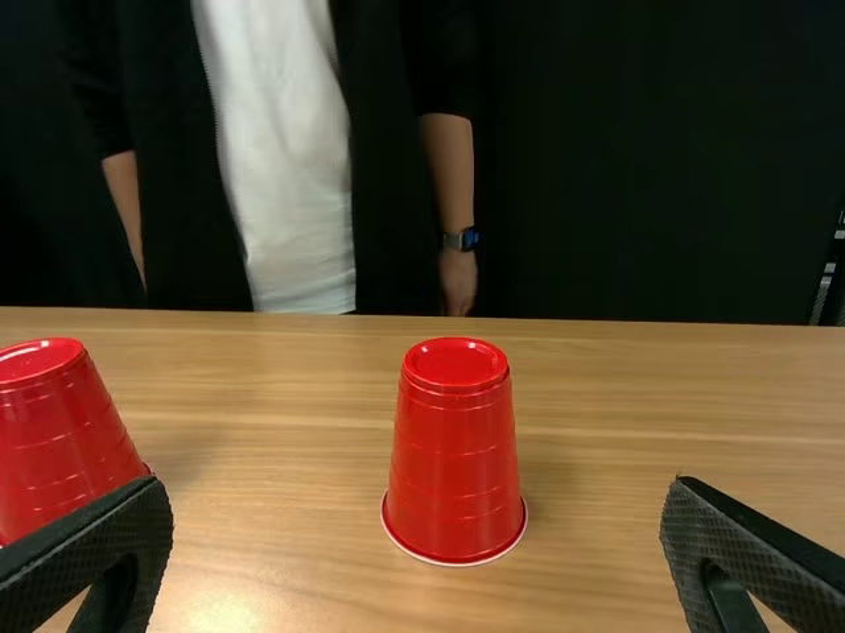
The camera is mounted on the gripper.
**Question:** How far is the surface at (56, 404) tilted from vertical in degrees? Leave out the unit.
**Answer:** 6

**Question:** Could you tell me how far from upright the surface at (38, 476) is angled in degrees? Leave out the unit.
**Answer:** 9

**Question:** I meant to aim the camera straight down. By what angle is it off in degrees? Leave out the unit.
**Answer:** 67

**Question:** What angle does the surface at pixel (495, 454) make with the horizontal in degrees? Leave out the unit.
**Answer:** 82

